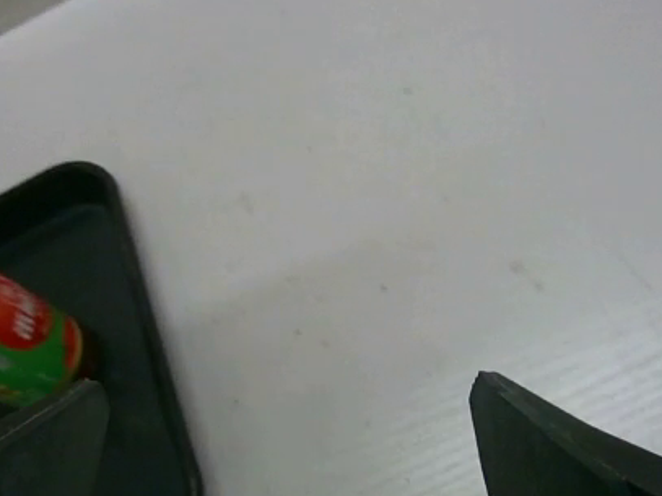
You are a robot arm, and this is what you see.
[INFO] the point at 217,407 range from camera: 11.6 inches
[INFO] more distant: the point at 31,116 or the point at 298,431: the point at 31,116
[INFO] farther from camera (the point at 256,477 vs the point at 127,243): the point at 127,243
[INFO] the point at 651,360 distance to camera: 10.2 inches
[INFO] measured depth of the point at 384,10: 15.4 inches
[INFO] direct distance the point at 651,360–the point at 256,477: 6.8 inches
